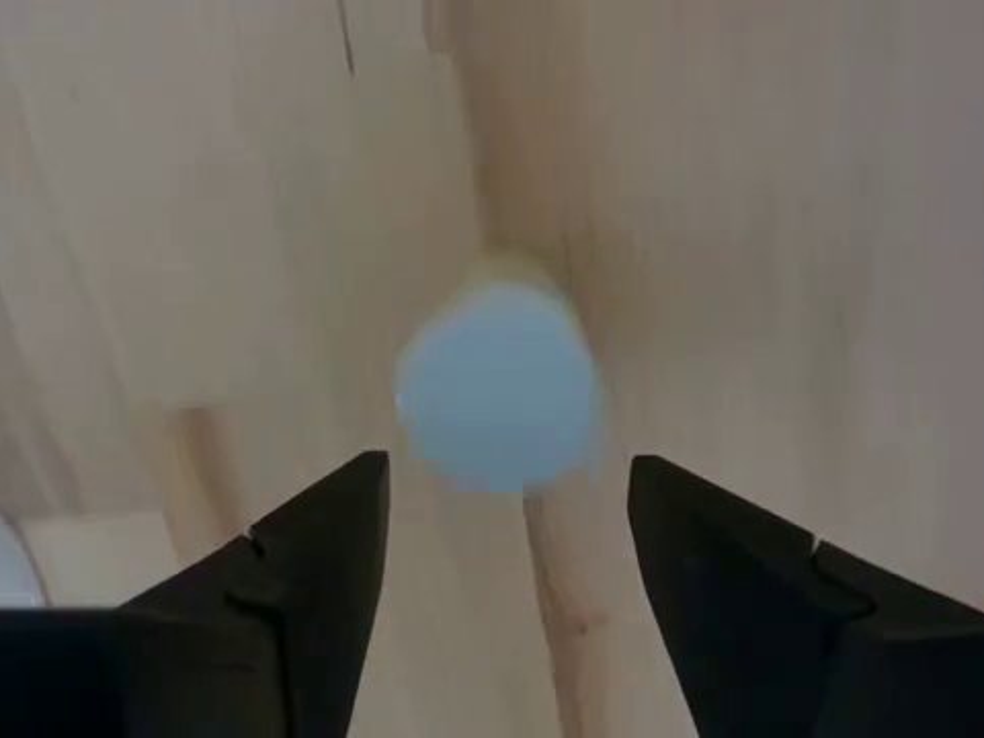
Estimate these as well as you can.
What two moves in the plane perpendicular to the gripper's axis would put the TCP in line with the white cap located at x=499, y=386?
Left by 0.5cm and up by 2.1cm.
